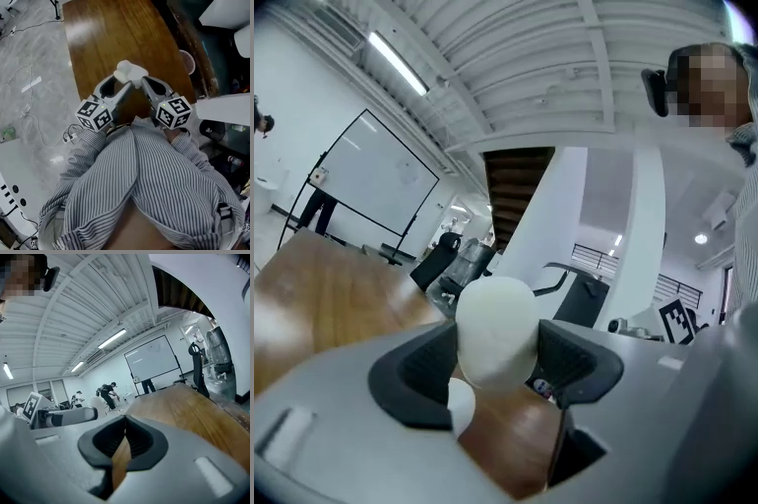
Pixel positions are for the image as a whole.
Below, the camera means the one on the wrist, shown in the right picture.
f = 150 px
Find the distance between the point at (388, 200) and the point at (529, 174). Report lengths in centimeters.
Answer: 202.9 cm.
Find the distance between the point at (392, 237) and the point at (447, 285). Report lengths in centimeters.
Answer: 171.6 cm.
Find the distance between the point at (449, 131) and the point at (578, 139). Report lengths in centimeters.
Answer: 228.2 cm.
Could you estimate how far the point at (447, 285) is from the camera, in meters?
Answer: 2.345 m.
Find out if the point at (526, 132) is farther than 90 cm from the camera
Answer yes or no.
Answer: Yes.
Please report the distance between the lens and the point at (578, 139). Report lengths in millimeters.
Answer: 1342 mm.
